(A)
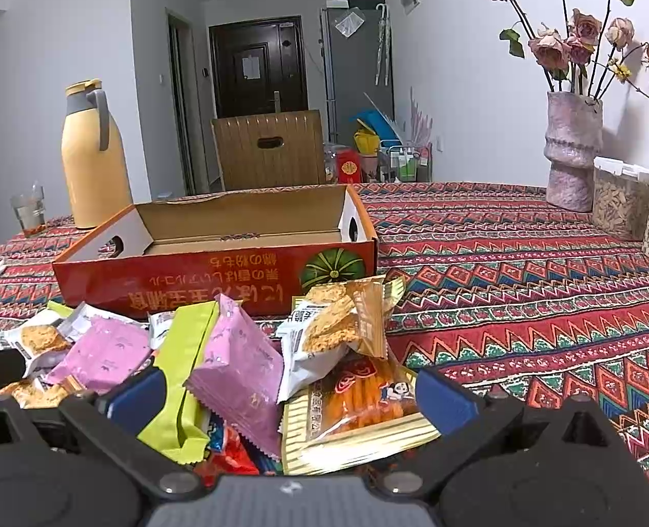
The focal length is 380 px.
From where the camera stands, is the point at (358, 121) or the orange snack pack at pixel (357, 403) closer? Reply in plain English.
Of the point at (358, 121) and the orange snack pack at pixel (357, 403), the shallower in depth is the orange snack pack at pixel (357, 403).

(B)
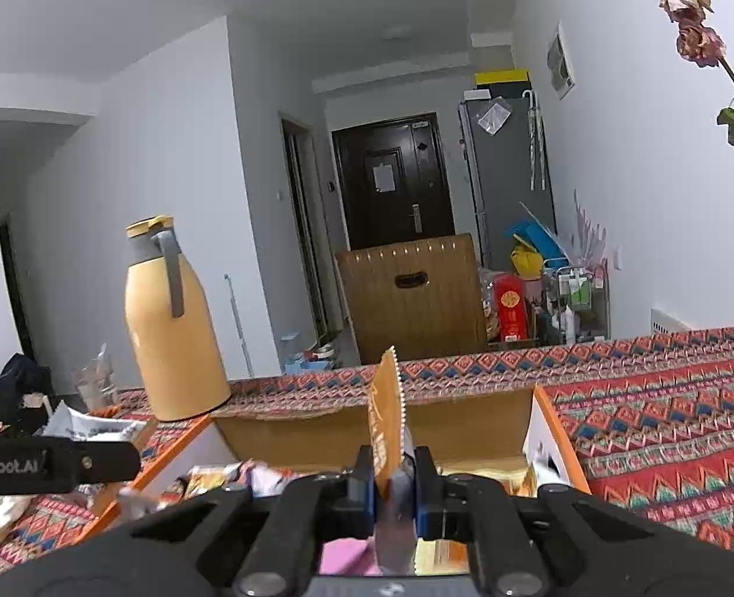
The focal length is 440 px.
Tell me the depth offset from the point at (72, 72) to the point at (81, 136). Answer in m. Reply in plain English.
Behind the point at (72, 72), at a greater camera distance, sits the point at (81, 136), by 0.43 m.

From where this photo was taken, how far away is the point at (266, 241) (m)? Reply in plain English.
The z-distance from the camera to the point at (266, 241) is 3.06 m.

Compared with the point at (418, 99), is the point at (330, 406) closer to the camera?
yes

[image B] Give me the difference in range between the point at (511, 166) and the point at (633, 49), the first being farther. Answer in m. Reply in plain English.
Along the optical axis, the point at (511, 166) is offset behind the point at (633, 49) by 1.78 m.

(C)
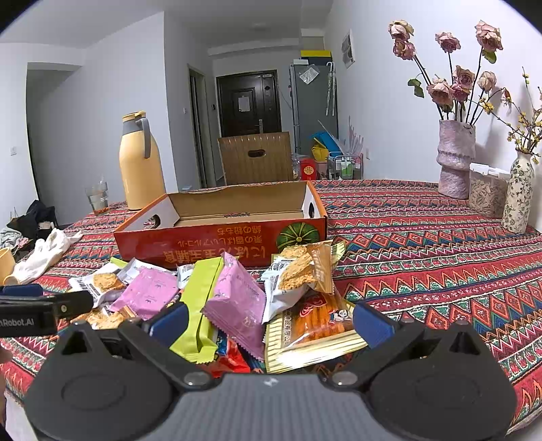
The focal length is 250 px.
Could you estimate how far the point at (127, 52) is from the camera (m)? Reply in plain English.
The point at (127, 52) appears at a camera distance of 2.06 m.

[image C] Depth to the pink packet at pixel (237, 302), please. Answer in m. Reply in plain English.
The pink packet at pixel (237, 302) appears at a camera distance of 0.21 m.

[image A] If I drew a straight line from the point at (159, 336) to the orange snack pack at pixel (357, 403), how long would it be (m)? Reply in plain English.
The actual distance between the point at (159, 336) and the orange snack pack at pixel (357, 403) is close to 0.18 m.

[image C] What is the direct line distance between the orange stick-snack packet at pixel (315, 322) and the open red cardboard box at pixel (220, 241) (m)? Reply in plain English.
The straight-line distance between the orange stick-snack packet at pixel (315, 322) and the open red cardboard box at pixel (220, 241) is 0.19 m.

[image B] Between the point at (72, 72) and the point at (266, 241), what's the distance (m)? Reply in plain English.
Measured point to point, the point at (72, 72) and the point at (266, 241) are 2.24 m apart.

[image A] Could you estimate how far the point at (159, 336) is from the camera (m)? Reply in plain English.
The point at (159, 336) lies at roughly 0.29 m from the camera.

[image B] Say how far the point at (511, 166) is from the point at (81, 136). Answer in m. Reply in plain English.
The distance from the point at (511, 166) to the point at (81, 136) is 3.47 m.

